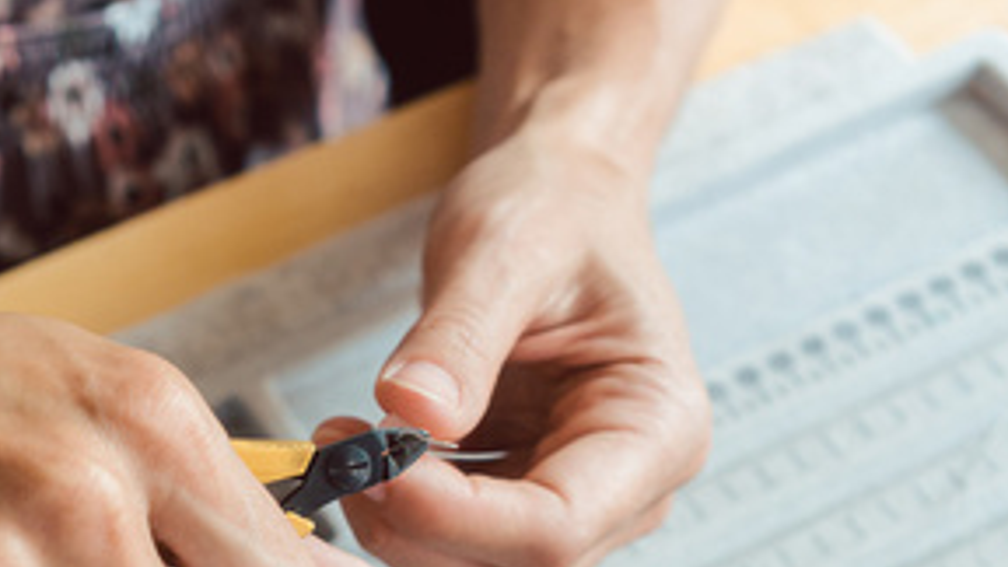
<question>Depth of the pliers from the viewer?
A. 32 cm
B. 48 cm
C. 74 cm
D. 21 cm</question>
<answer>B</answer>
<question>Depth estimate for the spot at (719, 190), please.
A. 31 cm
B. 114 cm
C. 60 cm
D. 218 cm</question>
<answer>C</answer>
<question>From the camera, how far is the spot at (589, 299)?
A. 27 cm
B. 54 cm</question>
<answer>B</answer>
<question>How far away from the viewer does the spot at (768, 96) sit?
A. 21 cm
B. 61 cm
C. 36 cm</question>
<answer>B</answer>
